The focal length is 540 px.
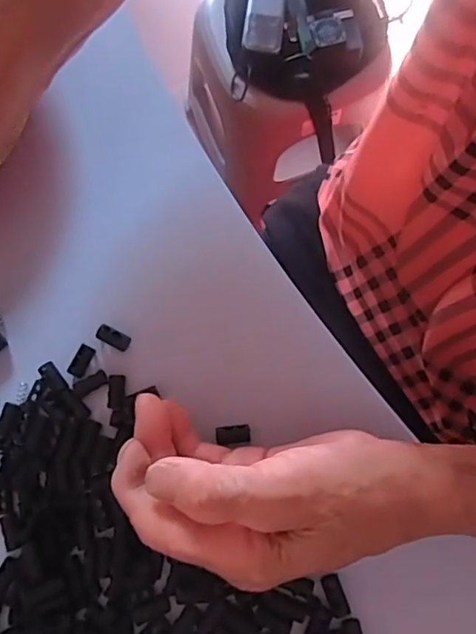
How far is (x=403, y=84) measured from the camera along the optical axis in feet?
0.93

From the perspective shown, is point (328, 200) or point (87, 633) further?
point (328, 200)

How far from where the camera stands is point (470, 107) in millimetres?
251

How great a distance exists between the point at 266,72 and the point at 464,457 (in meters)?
0.64

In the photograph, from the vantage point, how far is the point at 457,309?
0.32 metres

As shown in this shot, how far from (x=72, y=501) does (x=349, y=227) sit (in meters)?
0.27

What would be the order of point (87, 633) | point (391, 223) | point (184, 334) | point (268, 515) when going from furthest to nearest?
1. point (391, 223)
2. point (184, 334)
3. point (87, 633)
4. point (268, 515)

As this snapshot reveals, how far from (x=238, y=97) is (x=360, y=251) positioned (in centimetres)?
44.7

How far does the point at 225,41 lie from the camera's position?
0.79m

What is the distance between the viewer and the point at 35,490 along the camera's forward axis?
0.28 m

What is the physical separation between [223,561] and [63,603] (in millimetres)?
104

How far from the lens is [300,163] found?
95.0 cm

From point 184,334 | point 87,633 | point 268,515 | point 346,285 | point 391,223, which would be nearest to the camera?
point 268,515

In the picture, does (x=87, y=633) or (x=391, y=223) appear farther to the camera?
(x=391, y=223)

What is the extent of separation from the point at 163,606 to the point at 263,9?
29.00 inches

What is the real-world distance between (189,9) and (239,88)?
313 millimetres

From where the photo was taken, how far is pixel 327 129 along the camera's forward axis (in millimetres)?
835

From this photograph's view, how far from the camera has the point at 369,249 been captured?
0.41 meters

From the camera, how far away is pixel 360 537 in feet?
0.70

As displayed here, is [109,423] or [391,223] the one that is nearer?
[109,423]

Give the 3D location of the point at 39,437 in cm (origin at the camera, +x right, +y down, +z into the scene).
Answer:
(-10.6, 6.4, 28.8)

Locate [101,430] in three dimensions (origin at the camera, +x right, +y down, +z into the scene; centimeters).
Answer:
(-7.4, 6.1, 29.3)

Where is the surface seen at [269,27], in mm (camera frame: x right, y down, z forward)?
(42, -398, 737)
